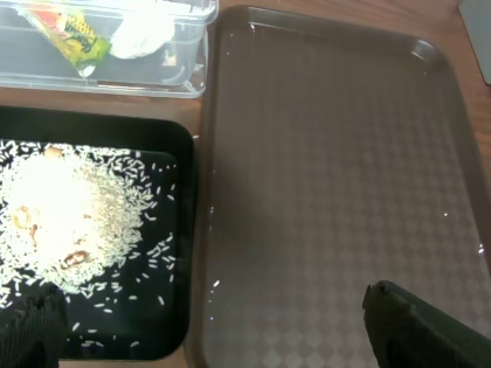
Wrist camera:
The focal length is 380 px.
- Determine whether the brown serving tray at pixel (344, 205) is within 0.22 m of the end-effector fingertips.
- No.
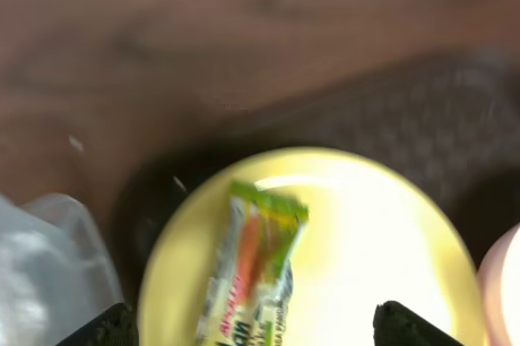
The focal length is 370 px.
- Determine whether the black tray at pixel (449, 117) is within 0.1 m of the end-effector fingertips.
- No.
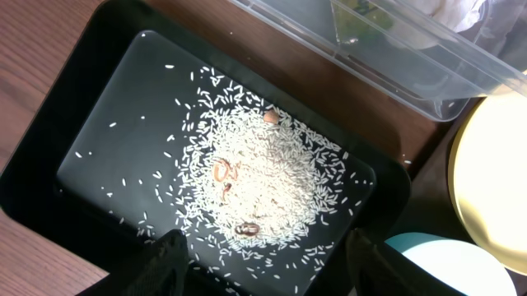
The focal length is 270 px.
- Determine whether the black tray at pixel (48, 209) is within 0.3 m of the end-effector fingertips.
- Yes.
